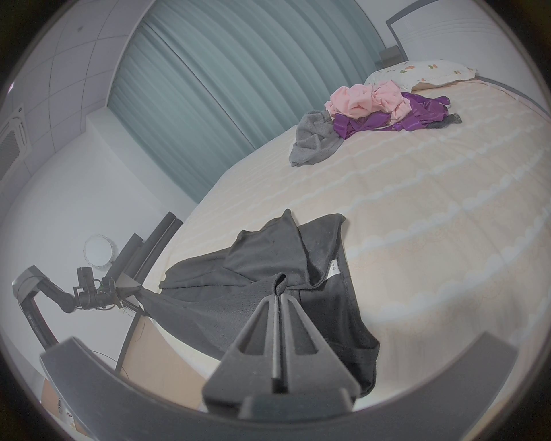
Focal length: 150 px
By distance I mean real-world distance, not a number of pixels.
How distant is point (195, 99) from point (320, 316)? About 215.6 cm.
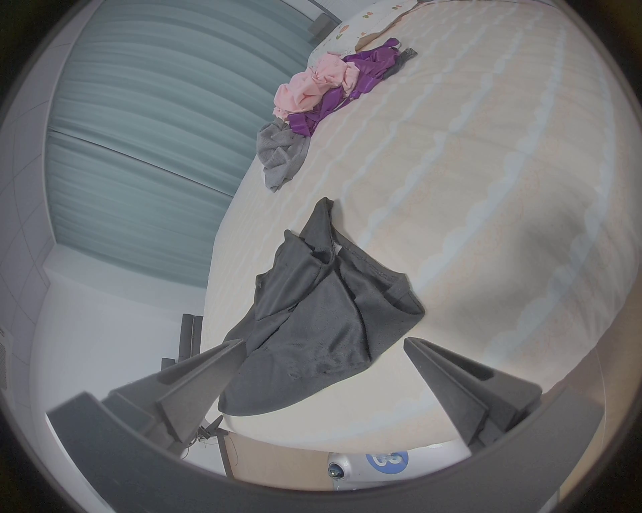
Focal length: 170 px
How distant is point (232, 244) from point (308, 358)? About 64.2 cm.
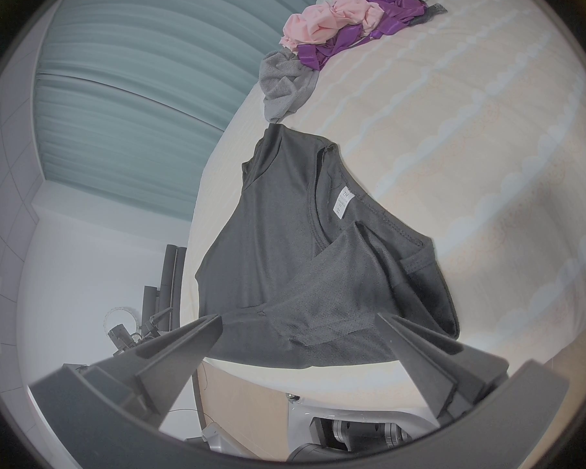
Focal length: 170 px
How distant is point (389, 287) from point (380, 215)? About 6.5 cm.
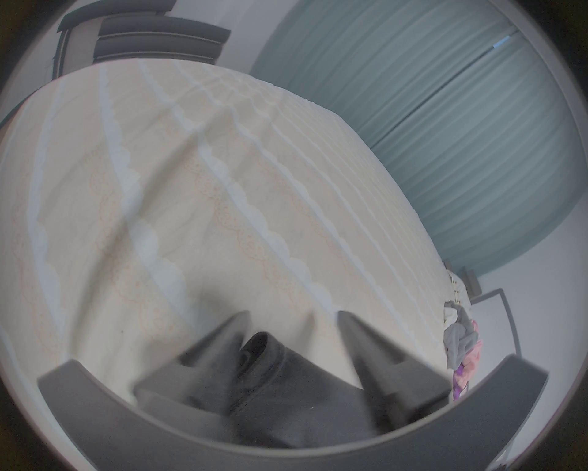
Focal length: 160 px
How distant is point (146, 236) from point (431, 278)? About 72.0 cm.
